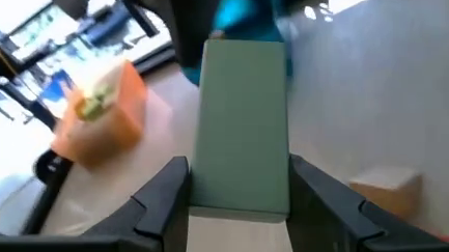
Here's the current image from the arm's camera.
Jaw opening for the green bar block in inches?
around 1.0 in

